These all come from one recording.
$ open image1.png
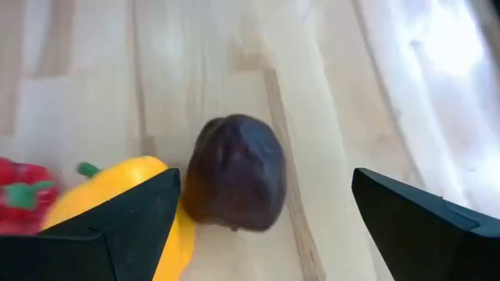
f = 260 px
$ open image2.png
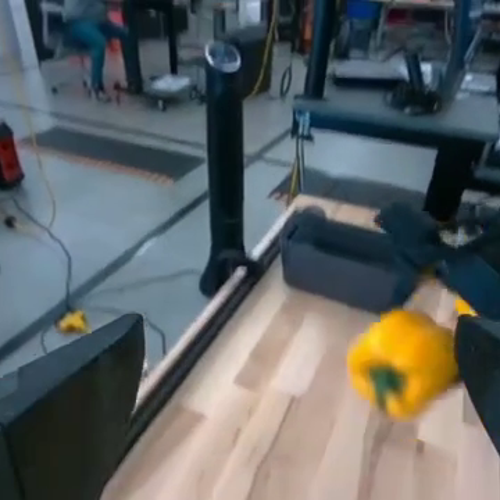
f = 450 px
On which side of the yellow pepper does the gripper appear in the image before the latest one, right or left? Right
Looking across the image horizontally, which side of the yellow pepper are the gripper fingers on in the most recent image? Left
